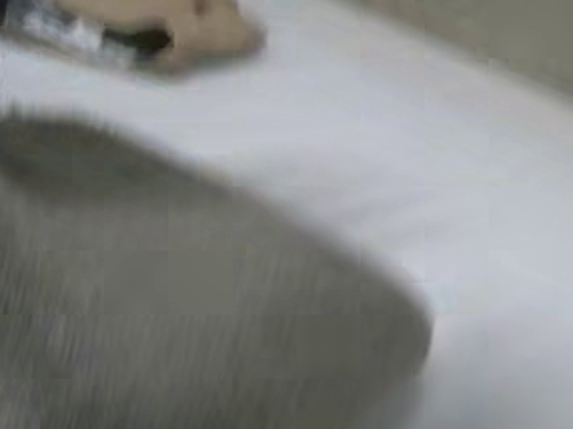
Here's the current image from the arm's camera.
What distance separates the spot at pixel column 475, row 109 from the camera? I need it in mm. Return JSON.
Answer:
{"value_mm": 634}
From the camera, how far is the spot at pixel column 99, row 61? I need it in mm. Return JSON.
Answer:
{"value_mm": 515}
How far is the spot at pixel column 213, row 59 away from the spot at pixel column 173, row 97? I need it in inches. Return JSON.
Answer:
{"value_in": 3.7}
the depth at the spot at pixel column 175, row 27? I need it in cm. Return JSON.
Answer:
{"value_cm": 52.2}
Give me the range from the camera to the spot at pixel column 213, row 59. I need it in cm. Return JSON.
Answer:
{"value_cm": 58.5}
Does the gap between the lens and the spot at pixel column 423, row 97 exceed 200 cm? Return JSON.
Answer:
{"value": false}
